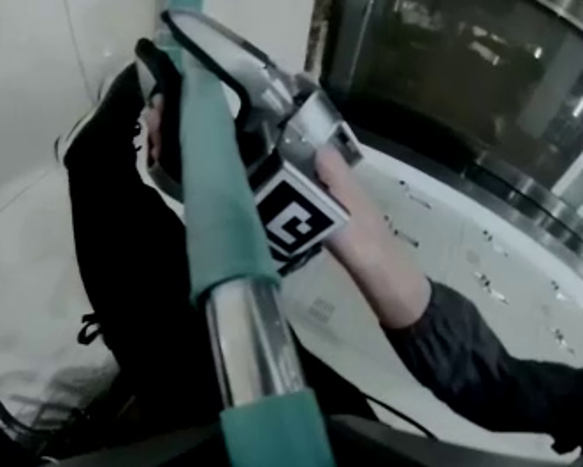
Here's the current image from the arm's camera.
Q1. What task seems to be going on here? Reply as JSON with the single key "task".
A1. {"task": "using a hand-held device beside a pole"}

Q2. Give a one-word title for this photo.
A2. Handheld

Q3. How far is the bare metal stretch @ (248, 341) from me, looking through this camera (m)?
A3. about 0.074 m

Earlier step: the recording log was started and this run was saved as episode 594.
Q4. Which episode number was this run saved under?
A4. Episode 594

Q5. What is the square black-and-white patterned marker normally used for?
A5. It is normally used to let a camera identify and track the thing it is attached to.

